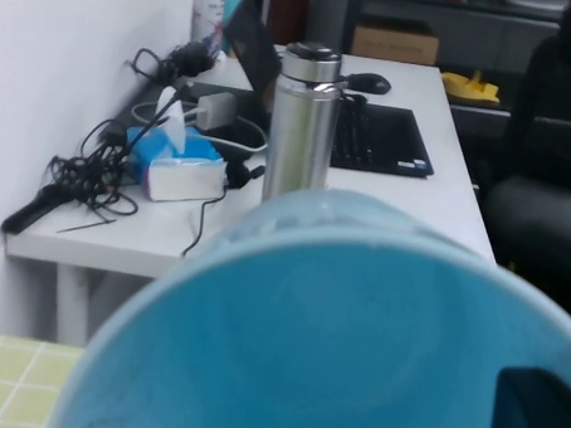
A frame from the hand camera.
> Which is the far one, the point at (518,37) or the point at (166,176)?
The point at (518,37).
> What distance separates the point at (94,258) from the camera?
Roughly 77 cm.
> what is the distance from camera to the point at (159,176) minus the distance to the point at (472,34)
Roughly -156 cm.
